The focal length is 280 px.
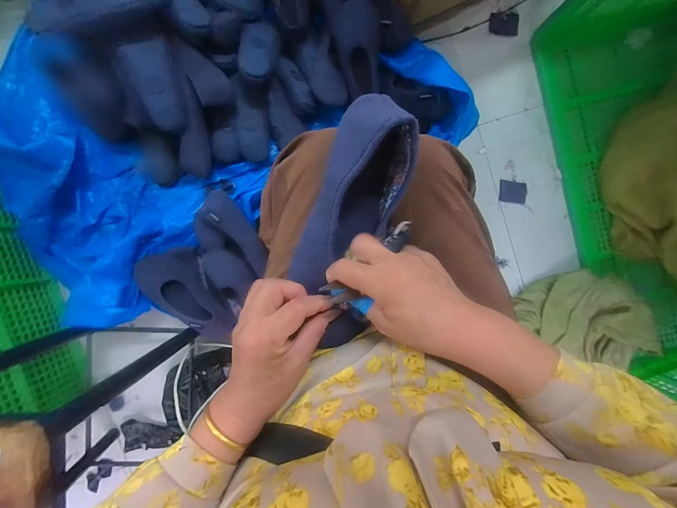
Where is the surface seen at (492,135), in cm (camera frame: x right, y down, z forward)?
(44.1, -34.1, 81.8)

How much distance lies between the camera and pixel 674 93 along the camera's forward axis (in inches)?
33.68

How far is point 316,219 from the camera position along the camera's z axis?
0.28 metres

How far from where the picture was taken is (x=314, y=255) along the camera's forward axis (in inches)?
11.25

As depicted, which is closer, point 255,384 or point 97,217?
point 255,384

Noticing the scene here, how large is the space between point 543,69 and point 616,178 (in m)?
0.38

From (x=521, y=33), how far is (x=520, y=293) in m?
0.76

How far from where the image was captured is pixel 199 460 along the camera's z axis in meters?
0.23

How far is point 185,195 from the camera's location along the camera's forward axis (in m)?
0.77

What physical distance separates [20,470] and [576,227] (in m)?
1.18

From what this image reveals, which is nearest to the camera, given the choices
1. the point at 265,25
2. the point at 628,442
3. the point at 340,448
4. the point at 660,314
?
the point at 340,448

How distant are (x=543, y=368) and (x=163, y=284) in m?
0.70

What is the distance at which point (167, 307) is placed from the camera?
0.65 metres

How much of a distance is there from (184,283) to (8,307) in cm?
38.0

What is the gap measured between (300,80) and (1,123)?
728 mm

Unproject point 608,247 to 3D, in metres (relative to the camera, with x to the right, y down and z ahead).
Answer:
(0.796, -0.020, 0.839)

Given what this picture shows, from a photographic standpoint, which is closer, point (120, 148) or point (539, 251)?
point (120, 148)

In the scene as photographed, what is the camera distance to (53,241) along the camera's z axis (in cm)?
73.5

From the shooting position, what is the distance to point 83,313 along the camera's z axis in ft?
2.07

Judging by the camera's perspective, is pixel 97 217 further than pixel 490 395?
Yes

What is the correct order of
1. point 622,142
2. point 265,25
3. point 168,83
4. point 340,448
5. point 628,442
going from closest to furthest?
point 340,448 < point 628,442 < point 168,83 < point 265,25 < point 622,142

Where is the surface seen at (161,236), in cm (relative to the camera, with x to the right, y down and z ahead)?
(-45.7, -4.4, 73.4)

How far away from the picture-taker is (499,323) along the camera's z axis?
240mm
